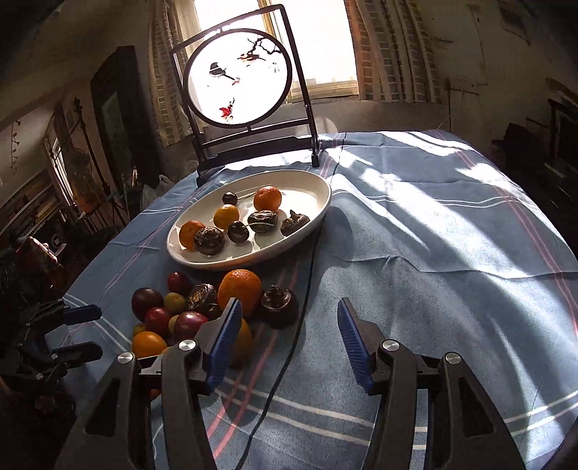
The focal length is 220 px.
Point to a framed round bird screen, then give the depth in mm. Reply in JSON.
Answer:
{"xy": [240, 78], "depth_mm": 451}

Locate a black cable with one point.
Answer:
(307, 289)

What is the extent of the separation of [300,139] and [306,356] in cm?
52.8

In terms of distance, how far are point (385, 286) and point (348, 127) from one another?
1.138m

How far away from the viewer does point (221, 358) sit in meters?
0.081

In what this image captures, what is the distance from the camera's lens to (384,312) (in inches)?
6.69

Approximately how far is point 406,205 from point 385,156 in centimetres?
24.5

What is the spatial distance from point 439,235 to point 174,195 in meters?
0.623

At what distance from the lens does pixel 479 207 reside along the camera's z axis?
9.43 inches

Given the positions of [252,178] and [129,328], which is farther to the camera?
[252,178]

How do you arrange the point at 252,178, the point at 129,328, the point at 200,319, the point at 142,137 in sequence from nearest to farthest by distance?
the point at 200,319 < the point at 129,328 < the point at 252,178 < the point at 142,137

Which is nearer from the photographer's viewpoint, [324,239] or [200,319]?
[200,319]

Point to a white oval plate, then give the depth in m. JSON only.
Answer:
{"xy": [325, 203], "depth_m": 0.282}

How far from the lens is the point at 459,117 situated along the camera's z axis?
30.58 inches

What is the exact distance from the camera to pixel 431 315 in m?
0.146

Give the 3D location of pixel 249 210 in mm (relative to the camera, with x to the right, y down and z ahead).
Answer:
(-69, -59, 362)

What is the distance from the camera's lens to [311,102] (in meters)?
1.045

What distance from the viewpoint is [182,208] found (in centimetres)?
47.6

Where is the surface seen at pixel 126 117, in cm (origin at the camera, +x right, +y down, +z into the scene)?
(-123.7, -97.2, 111.9)

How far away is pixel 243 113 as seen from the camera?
514 millimetres
